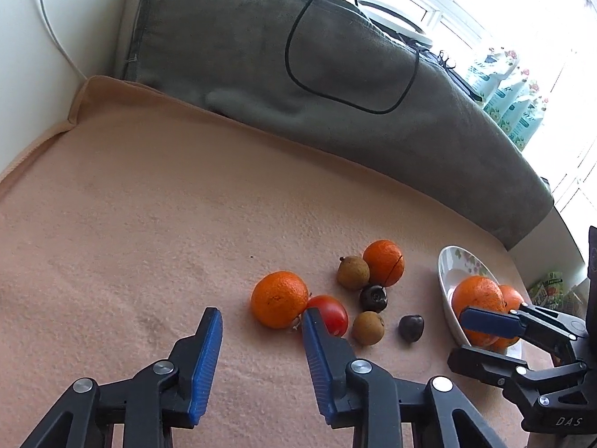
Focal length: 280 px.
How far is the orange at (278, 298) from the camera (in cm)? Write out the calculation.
True size ≈ 3.7 cm
Edges: (258, 320), (299, 276)
Apparent size = √((299 − 258)² + (320 − 276)²) = 60 px
Depth = focal length × true size ÷ apparent size = 280 × 3.7 ÷ 60 = 17.3 cm
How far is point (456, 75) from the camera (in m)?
0.312
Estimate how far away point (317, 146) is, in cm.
32.5
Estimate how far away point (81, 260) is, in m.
0.150
